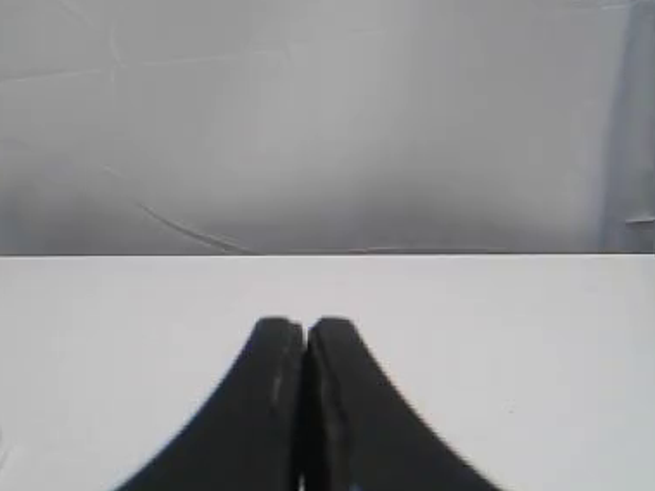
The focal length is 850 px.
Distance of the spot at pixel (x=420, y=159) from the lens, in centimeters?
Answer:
The depth of the spot at pixel (x=420, y=159) is 78.6 centimetres.
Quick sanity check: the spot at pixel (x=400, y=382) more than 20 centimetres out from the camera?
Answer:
Yes
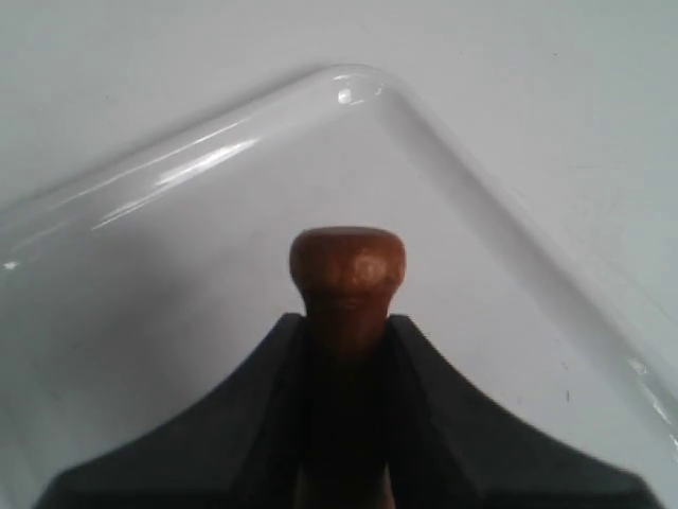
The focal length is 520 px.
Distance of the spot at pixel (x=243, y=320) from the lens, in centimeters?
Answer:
The depth of the spot at pixel (x=243, y=320) is 18.5 centimetres.
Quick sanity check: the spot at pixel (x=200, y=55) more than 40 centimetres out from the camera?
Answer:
No
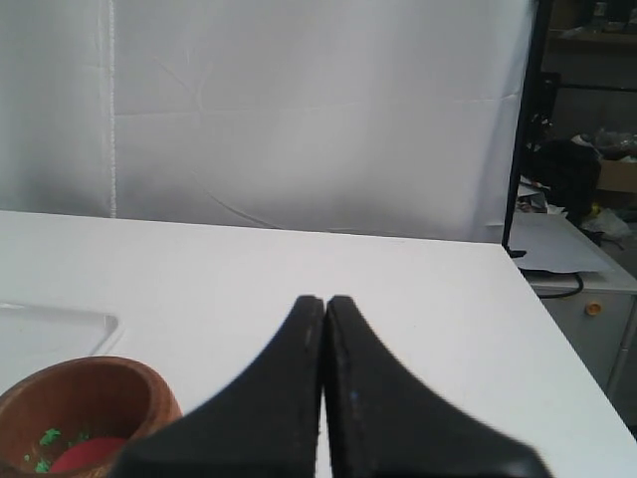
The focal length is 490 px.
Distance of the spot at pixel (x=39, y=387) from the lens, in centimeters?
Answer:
The depth of the spot at pixel (x=39, y=387) is 25.0 centimetres.
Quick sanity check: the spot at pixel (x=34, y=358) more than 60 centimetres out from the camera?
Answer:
No
